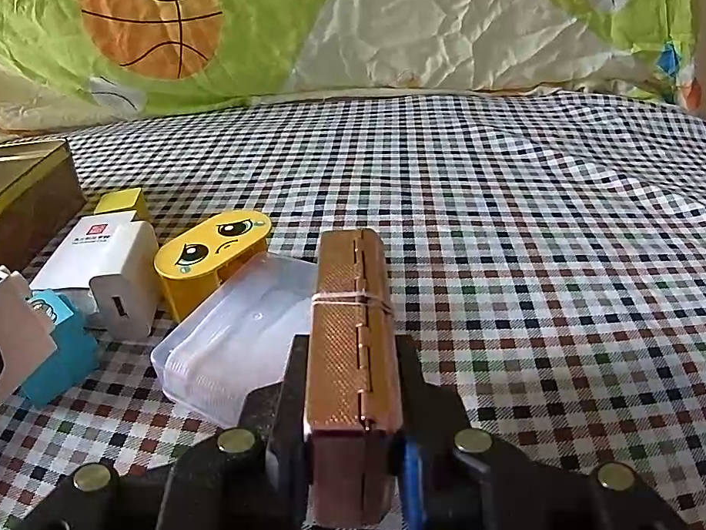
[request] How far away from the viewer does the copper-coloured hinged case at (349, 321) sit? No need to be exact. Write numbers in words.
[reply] ten centimetres
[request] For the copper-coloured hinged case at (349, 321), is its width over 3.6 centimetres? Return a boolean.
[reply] false
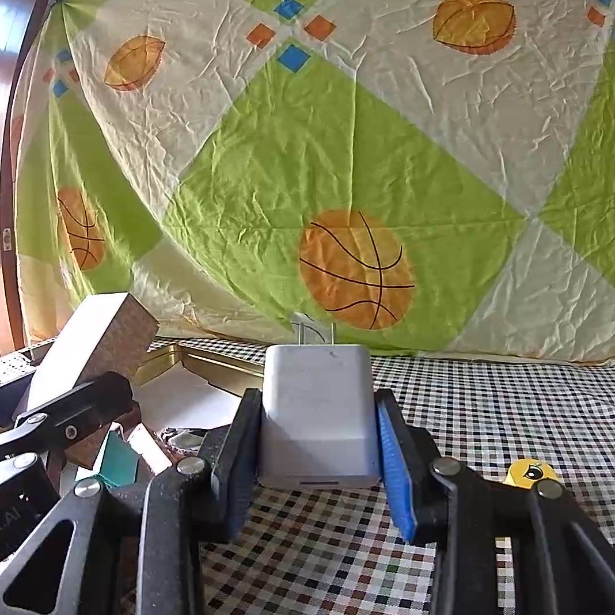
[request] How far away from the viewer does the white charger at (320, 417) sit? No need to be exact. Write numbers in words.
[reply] ten centimetres
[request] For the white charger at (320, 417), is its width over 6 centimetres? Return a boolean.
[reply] false
